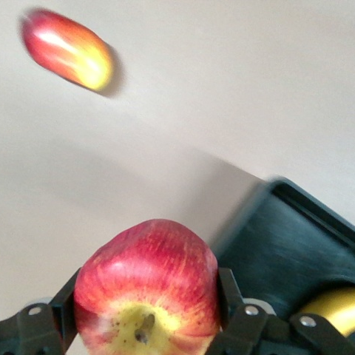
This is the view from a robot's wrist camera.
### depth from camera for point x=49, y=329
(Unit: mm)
99 mm

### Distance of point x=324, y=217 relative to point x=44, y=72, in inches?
15.5 in

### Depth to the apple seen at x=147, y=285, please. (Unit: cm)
12.2 cm

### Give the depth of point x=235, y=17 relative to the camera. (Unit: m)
0.335 m

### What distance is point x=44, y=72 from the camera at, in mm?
374 mm

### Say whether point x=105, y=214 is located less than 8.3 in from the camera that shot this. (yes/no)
no

